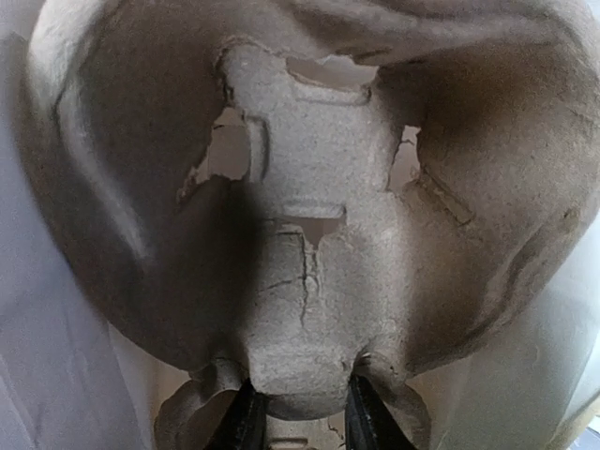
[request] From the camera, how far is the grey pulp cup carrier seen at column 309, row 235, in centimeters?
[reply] about 9.8 cm
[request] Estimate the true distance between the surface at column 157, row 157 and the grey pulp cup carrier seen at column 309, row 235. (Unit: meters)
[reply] about 0.052 m
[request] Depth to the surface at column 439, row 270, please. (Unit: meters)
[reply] about 0.085 m
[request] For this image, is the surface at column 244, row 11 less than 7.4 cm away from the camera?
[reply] yes
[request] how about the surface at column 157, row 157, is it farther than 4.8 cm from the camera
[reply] yes
